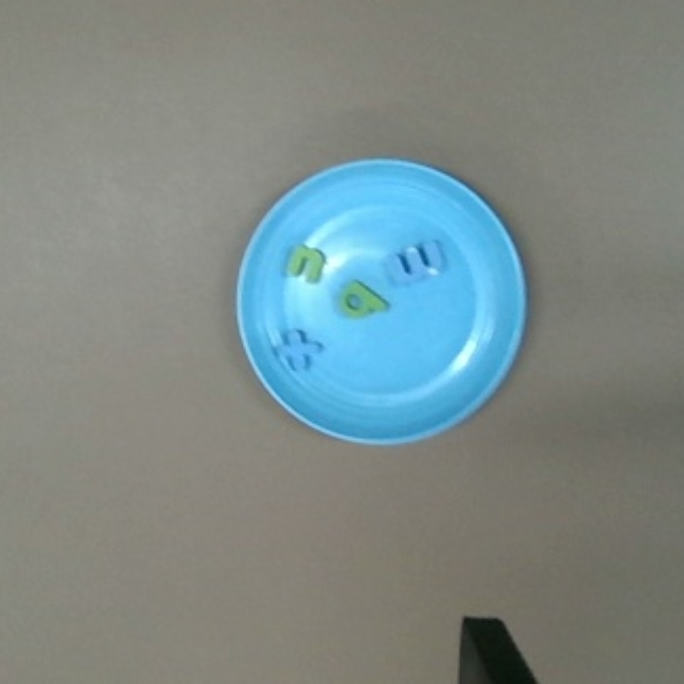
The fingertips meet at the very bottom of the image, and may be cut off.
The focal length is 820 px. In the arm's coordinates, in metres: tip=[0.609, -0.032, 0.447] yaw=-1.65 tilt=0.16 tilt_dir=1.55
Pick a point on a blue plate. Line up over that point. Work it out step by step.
Blue plate: pixel (382, 282)
Spot straight below the gripper: (355, 379)
Error right in the picture ≈ 0.021 m
Error up in the picture ≈ 0.070 m
Picture right, in the arm's axes = (cos(yaw), sin(yaw)) = (cos(-1.65), sin(-1.65)) = (-0.079, -0.997)
Picture up, in the arm's axes = (-sin(yaw), cos(yaw)) = (0.997, -0.079)
Move = error right × picture right + error up × picture up = 0.021 × (-0.079, -0.997) + 0.070 × (0.997, -0.079) = (0.068, -0.026) m
Goal = tip + move = (0.609, -0.032) + (0.068, -0.026) = (0.677, -0.058) m
Distance to move = √(0.068² + (-0.026)²) = 0.073 m
Already lined up (within 0.02 m)? 0.073 ≥ 0.02, so no
